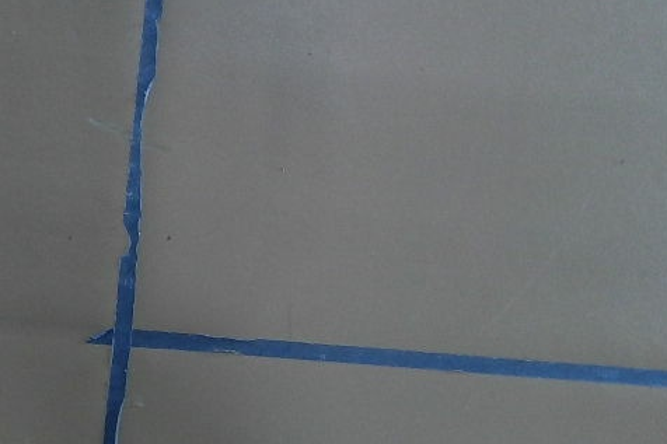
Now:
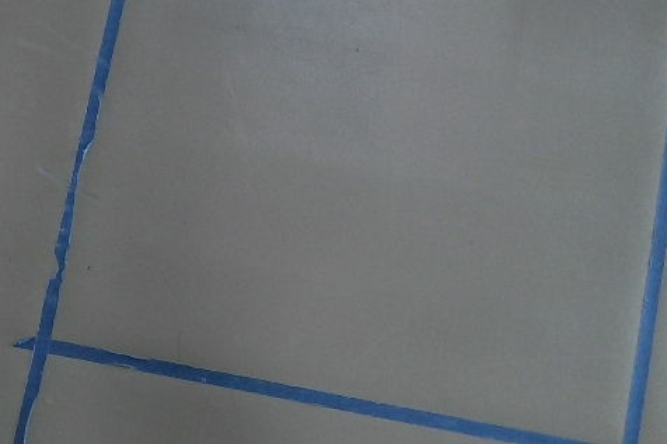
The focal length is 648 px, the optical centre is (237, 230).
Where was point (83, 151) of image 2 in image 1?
[144, 94]
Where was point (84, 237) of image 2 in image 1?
[158, 200]
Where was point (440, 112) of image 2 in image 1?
[574, 7]
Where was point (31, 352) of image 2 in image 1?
[110, 347]
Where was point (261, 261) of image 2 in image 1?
[377, 208]
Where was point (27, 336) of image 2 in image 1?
[102, 329]
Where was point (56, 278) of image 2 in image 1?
[129, 254]
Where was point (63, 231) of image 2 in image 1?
[131, 196]
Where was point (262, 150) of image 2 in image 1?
[366, 72]
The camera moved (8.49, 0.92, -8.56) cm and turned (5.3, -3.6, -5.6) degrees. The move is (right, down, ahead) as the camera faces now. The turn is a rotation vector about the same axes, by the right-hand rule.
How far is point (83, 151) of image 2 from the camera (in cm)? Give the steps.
Match in image 1: (144, 94)
Lens distortion: small
Without the rotation = (144, 94) rotated by (-5.3, 3.6, 5.6) degrees = (197, 150)
Shift in x = 197 - 83 = 114 px
Pixels from centre = 197 - 237 = -40 px
Depth = (focal length * move right - pixels from centre * move ahead) / shift = (648 * 8.49 - (-40) * (-8.56)) / 114 = (5501.52 - 342.4) / 114 = 5159.12 / 114 = 45.3 cm
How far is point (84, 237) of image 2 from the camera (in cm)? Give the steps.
Match in image 1: (158, 200)
Lens distortion: small
Without the rotation = (158, 200) rotated by (-5.3, 3.6, 5.6) degrees = (199, 254)
Shift in x = 199 - 84 = 115 px
Pixels from centre = 199 - 237 = -38 px
Depth = (focal length * move right - pixels from centre * move ahead) / shift = (648 * 8.49 - (-38) * (-8.56)) / 115 = (5501.52 - 325.28) / 115 = 5176.24 / 115 = 45.0 cm
